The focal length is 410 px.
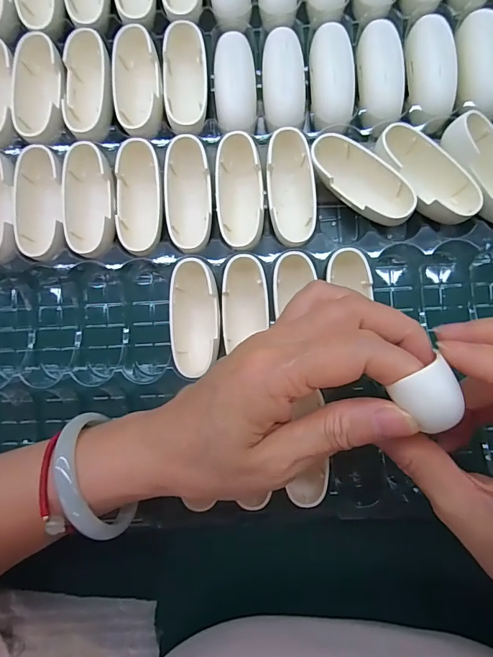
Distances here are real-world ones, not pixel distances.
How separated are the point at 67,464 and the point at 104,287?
0.12 meters

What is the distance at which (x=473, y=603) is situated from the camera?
0.25m

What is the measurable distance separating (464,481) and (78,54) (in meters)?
0.32

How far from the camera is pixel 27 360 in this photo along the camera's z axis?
0.888ft

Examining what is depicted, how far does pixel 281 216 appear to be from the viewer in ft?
0.85

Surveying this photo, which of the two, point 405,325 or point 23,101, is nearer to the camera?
point 405,325

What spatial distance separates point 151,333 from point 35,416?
3.63 inches

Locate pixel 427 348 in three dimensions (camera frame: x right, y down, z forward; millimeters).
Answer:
(74, 8, 168)

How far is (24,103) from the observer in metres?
0.27

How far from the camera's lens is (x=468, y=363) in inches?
6.11

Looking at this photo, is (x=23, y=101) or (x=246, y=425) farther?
(x=23, y=101)

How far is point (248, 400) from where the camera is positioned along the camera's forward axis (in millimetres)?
157

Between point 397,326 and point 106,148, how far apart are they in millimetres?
204

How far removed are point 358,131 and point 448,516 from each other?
21.3cm

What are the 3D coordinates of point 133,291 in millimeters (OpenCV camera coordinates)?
(-74, -25, 272)

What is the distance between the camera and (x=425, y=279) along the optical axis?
263 mm

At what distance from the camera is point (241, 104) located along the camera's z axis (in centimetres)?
52.4

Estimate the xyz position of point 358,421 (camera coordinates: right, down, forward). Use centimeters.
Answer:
(4.3, 3.6, 16.0)

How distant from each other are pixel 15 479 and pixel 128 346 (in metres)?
0.10

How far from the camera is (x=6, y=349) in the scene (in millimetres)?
276
